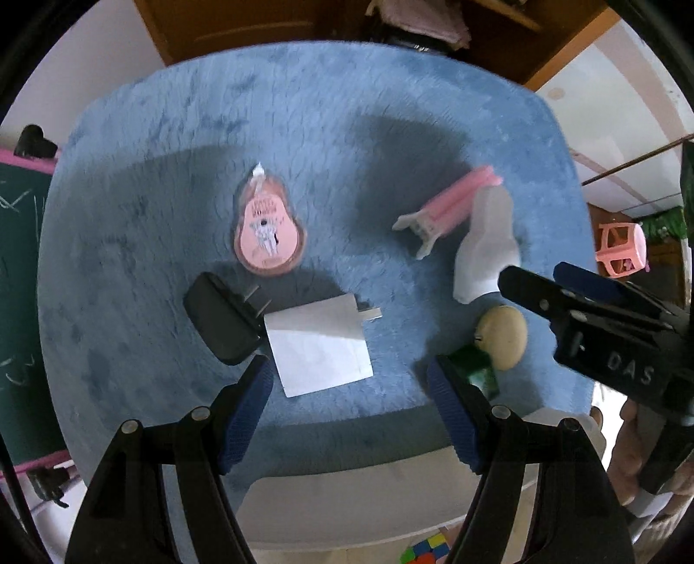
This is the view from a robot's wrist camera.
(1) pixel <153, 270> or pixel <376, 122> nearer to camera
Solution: pixel <153, 270>
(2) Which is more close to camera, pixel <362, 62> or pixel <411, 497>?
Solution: pixel <411, 497>
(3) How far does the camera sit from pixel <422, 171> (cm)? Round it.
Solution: 19
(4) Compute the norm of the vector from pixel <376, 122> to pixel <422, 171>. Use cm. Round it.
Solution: 6
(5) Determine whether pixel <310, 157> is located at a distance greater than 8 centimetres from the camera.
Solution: yep
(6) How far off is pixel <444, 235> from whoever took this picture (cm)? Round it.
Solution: 18
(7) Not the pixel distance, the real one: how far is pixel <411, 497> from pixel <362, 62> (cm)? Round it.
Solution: 36
